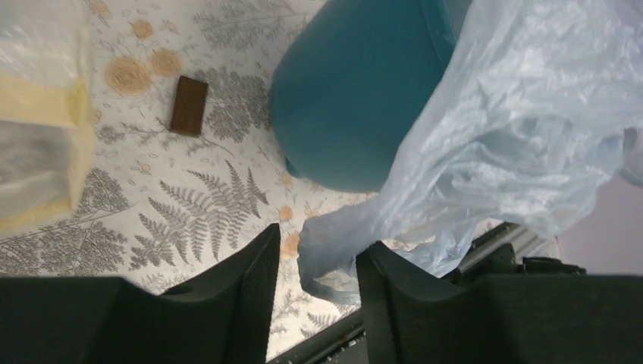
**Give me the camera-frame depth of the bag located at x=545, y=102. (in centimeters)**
The bag located at x=545, y=102 lies at roughly 11.3 cm from the camera.

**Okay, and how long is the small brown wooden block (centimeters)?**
The estimate for the length of the small brown wooden block is 6.0 cm.

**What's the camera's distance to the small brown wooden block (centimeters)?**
The small brown wooden block is at a depth of 33.5 cm.

